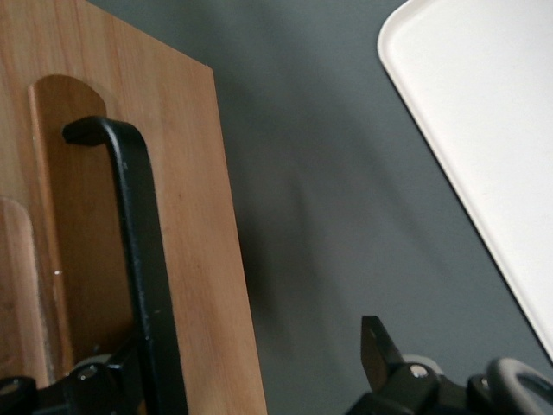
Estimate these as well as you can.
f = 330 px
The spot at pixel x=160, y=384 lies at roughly 0.12 metres from the camera.
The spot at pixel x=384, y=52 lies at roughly 0.33 metres from the camera.
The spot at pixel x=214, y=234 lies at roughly 0.21 metres from the camera.
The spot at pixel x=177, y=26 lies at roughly 0.45 metres from the camera.
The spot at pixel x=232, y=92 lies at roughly 0.41 metres from the camera.
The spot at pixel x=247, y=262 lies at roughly 0.42 metres from the camera.
